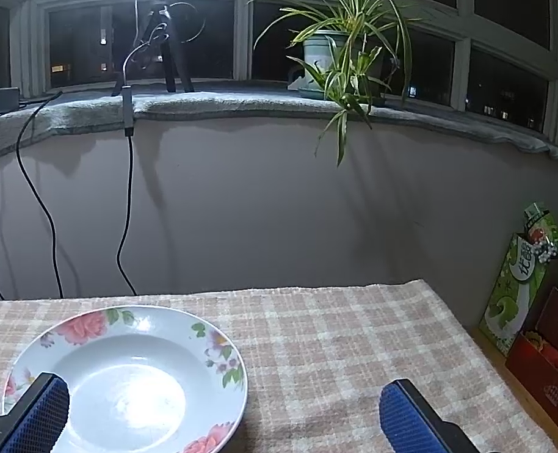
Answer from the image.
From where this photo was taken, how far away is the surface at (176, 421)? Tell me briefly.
The distance from the camera to the surface at (176, 421) is 23cm.
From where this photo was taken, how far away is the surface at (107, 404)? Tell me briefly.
The distance from the camera to the surface at (107, 404) is 24cm.
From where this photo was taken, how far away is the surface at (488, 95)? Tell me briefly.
The distance from the camera to the surface at (488, 95) is 142cm.
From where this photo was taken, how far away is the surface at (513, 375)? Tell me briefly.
The distance from the camera to the surface at (513, 375) is 65cm.
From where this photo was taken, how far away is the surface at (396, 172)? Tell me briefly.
The distance from the camera to the surface at (396, 172) is 59cm.
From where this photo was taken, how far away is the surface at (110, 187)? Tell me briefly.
The distance from the camera to the surface at (110, 187) is 50cm.
